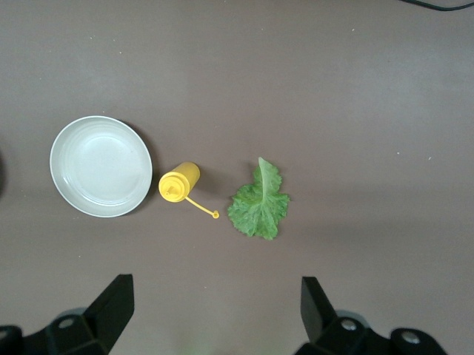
To aim at the yellow squeeze bottle, where should the TCP go, across and up or down? (Unit: inches) A rough figure will do.
left: 3, then up: 1
The green lettuce leaf sideways from the fingers: how far? (Unit: inches) A rough figure will do.
right: 2
Along the gripper's forward direction, how far do the fingertips have left to the yellow squeeze bottle? (Unit: inches) A rough figure will do.
10
Project the fingertip-to-green lettuce leaf vector onto the approach axis: how long is it? (Unit: inches) A rough figure will do.
16
